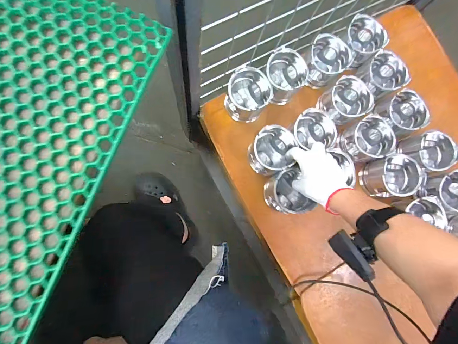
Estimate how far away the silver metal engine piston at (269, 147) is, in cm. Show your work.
Edge pixels: (272, 124), (271, 175)
Actual span ≈ 10.9 cm
Span in pixels = √((272 − 271)² + (175 − 124)²) = 51 px
Focal length ≈ 260 px
Distance from the camera = focal length × actual span / span in pixels = 260 × 10.9 / 51 = 55.6 cm
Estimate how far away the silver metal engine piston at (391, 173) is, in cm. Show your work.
Edge pixels: (358, 176), (425, 175)
Actual span ≈ 14.7 cm
Span in pixels = √((425 − 358)² + (176 − 175)²) = 67 px
Distance from the camera = focal length × actual span / span in pixels = 260 × 14.7 / 67 = 57.0 cm
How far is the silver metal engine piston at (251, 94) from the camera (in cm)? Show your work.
Edge pixels: (248, 66), (248, 122)
Actual span ≈ 12.1 cm
Span in pixels = 122 − 66 = 56 px
Distance from the camera = focal length × actual span / span in pixels = 260 × 12.1 / 56 = 56.2 cm
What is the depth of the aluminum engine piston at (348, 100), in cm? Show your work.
Edge pixels: (329, 117), (366, 85)
Actual span ≈ 10.7 cm
Span in pixels = √((366 − 329)² + (117 − 85)²) = 49 px
Distance from the camera = focal length × actual span / span in pixels = 260 × 10.7 / 49 = 56.8 cm
